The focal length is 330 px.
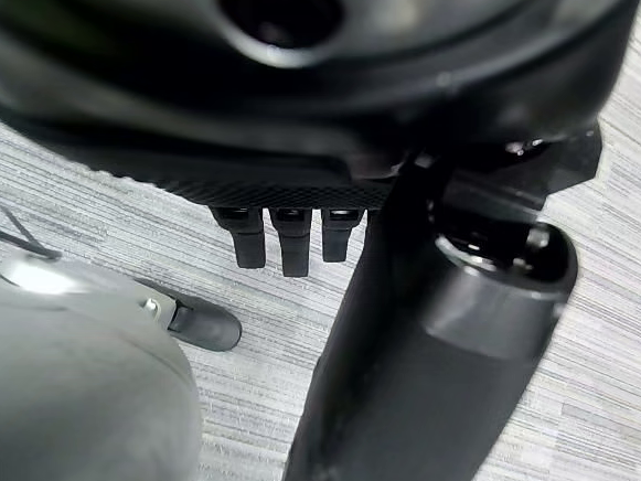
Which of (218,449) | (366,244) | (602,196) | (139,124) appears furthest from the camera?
(602,196)

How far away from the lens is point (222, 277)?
1.895 feet

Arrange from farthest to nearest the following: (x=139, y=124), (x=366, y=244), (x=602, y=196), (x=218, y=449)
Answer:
(x=602, y=196), (x=218, y=449), (x=366, y=244), (x=139, y=124)

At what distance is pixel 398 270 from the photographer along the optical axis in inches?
2.68

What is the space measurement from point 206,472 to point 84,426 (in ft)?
1.69

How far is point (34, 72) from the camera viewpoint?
5.4cm

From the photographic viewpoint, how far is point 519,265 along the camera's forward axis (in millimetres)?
60

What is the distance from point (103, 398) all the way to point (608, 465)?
1.02 metres

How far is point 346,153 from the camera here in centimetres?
6.4

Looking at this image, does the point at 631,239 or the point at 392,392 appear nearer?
the point at 392,392

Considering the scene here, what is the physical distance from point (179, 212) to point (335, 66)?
574mm

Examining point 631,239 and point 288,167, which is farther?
point 631,239

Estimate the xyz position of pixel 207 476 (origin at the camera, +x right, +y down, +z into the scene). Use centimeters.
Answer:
(-17.8, 37.5, 54.9)

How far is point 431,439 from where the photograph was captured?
0.229ft

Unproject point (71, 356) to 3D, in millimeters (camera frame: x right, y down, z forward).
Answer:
(-112, 53, 161)

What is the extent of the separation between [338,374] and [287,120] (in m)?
0.06

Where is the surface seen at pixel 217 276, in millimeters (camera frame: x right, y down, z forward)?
(-170, 60, 578)

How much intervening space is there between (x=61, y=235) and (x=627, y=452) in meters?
1.22

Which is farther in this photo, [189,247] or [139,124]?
[189,247]

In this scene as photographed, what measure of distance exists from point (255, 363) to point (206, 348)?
83 millimetres

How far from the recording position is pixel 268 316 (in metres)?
0.58

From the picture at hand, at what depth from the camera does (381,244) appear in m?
0.07

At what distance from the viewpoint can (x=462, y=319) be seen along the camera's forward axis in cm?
5.9
